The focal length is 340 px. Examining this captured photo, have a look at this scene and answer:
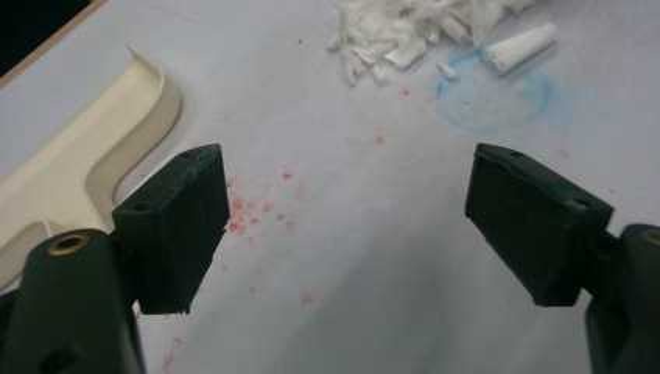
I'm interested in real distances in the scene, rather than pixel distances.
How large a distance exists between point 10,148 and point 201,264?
0.27 meters

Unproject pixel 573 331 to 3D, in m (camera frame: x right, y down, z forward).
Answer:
(0.072, 0.042, 0.099)

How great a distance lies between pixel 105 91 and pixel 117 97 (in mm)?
15

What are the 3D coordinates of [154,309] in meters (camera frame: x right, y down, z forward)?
(-0.041, 0.028, 0.078)

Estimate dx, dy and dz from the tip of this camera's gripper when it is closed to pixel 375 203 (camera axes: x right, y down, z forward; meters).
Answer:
(0.014, 0.011, 0.031)

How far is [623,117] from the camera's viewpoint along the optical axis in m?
0.12

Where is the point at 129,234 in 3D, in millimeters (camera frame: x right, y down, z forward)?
(-43, 10, 72)

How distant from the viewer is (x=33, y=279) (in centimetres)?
6.1

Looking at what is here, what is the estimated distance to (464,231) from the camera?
12.2 centimetres

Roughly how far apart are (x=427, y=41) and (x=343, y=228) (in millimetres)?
108

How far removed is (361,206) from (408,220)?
0.066 feet

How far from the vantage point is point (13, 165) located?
24.4 centimetres

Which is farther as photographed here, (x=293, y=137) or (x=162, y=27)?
(x=162, y=27)

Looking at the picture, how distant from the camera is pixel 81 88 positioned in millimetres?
270

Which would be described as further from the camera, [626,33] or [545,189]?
[626,33]

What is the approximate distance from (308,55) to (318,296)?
0.14 metres

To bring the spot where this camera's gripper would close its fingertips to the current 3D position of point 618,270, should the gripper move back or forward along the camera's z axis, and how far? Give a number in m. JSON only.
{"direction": "back", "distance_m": 0.045}

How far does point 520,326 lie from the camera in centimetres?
10.3

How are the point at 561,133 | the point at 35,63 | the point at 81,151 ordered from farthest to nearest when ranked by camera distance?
the point at 35,63
the point at 81,151
the point at 561,133

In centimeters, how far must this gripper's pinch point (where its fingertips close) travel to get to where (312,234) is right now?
4.3

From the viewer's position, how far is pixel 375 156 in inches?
5.89

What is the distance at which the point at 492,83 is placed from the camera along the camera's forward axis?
0.15 m

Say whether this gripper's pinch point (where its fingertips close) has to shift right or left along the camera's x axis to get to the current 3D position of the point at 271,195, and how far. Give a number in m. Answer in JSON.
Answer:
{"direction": "left", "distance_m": 0.032}

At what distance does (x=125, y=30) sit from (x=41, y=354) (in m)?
0.33

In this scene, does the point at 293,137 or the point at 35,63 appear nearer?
the point at 293,137

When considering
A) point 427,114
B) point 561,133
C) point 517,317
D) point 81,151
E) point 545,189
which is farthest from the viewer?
point 81,151

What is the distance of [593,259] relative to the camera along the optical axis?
2.71 inches
